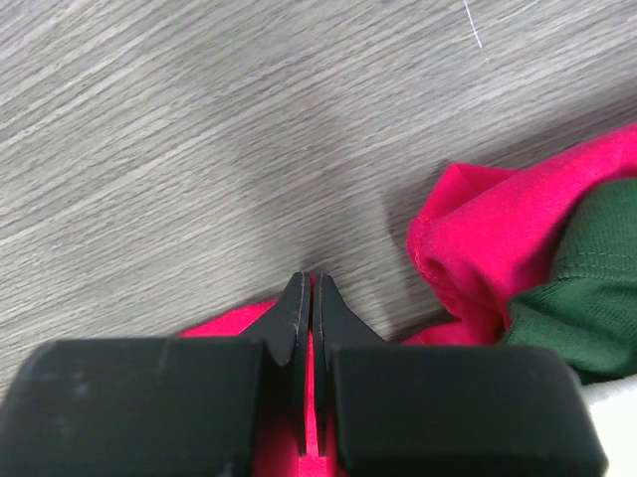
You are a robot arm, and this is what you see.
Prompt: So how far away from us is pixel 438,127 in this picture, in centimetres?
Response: The depth is 13.2 cm.

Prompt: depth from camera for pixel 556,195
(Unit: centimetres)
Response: Around 10.0 cm.

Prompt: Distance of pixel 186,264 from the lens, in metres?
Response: That's 0.158 m.

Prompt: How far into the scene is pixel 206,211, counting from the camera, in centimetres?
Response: Roughly 15.0 cm from the viewpoint.

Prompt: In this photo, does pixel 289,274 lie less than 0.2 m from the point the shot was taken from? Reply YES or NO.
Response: YES

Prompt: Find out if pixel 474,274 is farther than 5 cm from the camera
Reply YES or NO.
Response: YES

